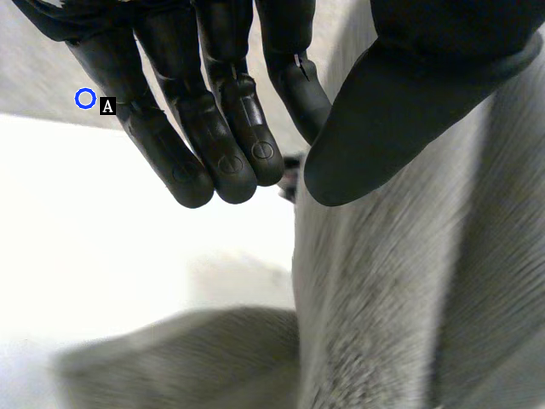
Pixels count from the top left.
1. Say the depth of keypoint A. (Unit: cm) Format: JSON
{"estimate_cm": 62.3}
